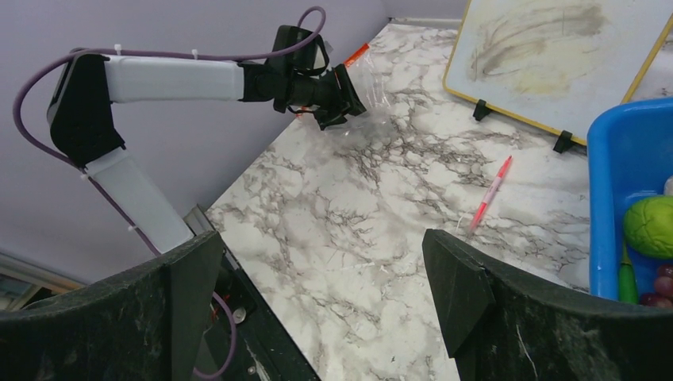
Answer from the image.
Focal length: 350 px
What lateral offset do the fingertips have to make up to be aligned with the blue bin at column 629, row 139 in centimetres? A rough figure will do. Best guess: 32cm right.
Distance the end effector must still advance to draw level with the blue bin in centimetres? A rough figure will do. I'd say 20cm.
